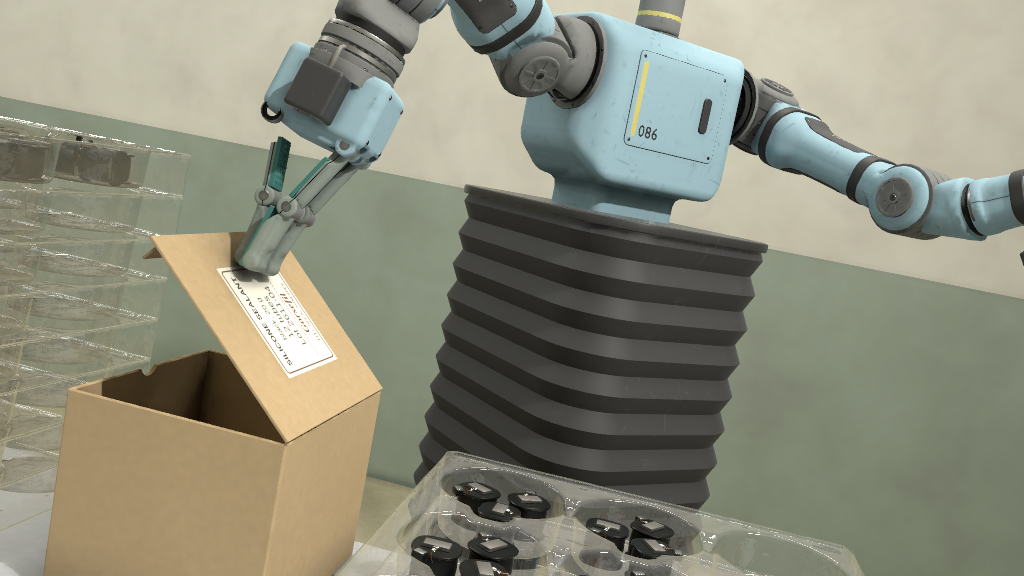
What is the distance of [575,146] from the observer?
44.93 inches

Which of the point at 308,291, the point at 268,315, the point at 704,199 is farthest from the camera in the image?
the point at 704,199

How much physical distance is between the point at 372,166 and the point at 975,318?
1967 millimetres

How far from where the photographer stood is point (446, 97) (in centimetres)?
300.0

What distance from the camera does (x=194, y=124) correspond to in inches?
125.79

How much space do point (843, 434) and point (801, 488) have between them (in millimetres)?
217

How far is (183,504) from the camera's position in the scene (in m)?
0.594

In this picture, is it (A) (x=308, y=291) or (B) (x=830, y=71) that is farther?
(B) (x=830, y=71)

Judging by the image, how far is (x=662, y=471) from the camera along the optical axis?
1.157 meters

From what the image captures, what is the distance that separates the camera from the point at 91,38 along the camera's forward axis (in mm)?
3251

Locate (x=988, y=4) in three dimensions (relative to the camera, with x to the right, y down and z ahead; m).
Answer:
(1.394, -0.829, 2.644)

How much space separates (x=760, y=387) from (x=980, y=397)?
643mm

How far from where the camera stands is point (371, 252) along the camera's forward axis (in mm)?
3095

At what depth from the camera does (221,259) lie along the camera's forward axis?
0.643 metres

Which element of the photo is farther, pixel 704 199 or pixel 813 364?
pixel 813 364

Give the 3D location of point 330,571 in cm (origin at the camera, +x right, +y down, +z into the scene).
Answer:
(-14.4, 22.5, 71.8)

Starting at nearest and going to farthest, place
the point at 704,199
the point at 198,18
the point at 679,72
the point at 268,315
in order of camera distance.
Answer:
the point at 268,315, the point at 679,72, the point at 704,199, the point at 198,18

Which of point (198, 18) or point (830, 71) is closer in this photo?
point (830, 71)

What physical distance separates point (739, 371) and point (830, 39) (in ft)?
3.464

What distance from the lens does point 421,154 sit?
3033 mm

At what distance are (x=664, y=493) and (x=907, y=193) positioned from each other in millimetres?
479

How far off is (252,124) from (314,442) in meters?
2.726

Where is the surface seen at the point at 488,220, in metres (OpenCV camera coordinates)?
(-0.033, -0.094, 1.260)
